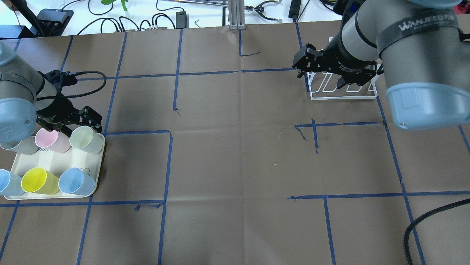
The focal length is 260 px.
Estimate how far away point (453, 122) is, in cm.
26.2
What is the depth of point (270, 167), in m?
0.826
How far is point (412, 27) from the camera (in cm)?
27.5
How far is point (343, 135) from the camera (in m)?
0.856
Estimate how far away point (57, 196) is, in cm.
81.7
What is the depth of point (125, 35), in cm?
109.8
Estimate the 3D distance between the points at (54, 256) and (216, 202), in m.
0.494
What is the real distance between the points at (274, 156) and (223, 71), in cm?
39.0
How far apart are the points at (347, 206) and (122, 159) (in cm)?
73.2
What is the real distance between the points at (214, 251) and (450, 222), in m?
0.678
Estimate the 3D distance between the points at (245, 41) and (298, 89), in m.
0.303
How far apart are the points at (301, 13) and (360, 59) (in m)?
0.916
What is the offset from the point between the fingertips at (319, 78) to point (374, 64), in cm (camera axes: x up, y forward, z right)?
0.6, -9.7, 7.2
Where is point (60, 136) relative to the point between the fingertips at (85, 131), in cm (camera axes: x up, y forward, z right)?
-1.6, 7.4, -12.4
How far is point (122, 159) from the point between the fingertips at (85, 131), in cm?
15.5
